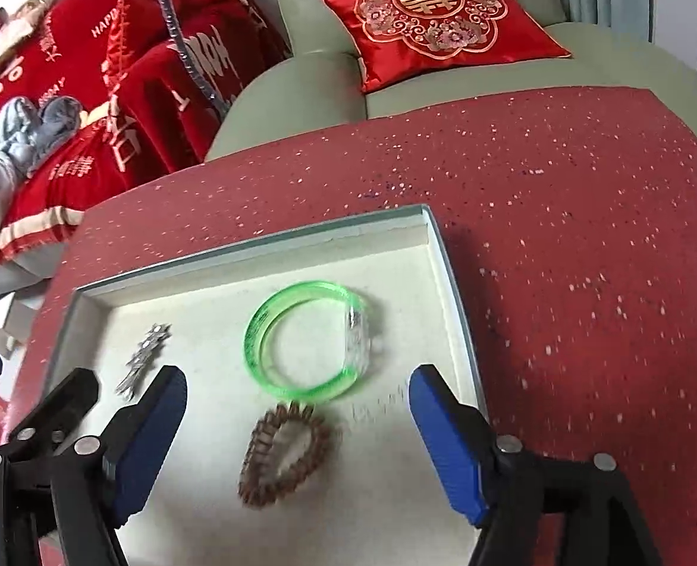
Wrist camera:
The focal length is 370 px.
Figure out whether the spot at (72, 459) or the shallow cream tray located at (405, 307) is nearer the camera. spot at (72, 459)
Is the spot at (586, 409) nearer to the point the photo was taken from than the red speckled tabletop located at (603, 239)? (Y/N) Y
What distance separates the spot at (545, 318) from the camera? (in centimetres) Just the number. 19.2
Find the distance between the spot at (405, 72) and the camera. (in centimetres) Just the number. 55.6
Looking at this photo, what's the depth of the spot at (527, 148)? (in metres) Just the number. 0.271
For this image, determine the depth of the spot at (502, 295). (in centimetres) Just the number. 20.7
